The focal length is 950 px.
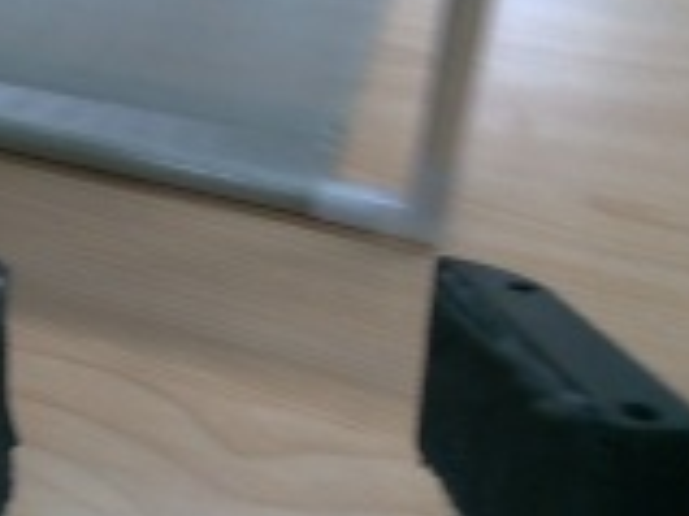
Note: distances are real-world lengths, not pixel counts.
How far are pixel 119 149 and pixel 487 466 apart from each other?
0.665ft

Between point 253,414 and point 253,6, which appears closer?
point 253,414

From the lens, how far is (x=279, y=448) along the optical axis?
0.712ft

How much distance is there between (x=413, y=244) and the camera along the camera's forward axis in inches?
10.40

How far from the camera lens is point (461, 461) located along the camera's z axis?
9.4cm

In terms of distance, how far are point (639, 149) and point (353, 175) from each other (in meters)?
0.084

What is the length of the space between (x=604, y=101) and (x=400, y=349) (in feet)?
0.394

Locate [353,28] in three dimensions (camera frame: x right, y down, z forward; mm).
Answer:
(1, -77, 326)

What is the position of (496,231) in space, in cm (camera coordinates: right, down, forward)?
(3.9, -0.7, 27.1)

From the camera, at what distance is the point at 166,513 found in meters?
0.203

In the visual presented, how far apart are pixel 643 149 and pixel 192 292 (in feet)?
0.463

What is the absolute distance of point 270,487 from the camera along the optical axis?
0.210 m

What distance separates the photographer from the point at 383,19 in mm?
331

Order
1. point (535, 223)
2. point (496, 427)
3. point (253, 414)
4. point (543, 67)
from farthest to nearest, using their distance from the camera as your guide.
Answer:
point (543, 67), point (535, 223), point (253, 414), point (496, 427)

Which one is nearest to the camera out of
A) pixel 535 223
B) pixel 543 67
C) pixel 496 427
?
pixel 496 427

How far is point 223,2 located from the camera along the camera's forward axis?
331mm

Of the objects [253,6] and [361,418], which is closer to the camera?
[361,418]

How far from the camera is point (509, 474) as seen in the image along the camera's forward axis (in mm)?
85

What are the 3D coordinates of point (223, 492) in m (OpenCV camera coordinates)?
(-0.027, 0.052, 0.208)

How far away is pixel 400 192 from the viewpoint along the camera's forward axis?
27.4 centimetres

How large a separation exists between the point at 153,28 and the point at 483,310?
0.820ft

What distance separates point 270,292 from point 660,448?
0.583ft

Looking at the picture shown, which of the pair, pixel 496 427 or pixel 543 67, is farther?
pixel 543 67
